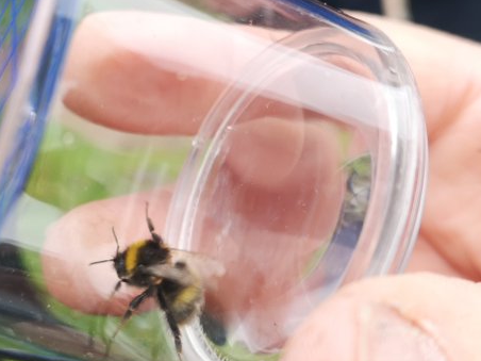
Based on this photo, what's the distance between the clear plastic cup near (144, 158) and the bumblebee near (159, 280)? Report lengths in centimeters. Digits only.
1.6
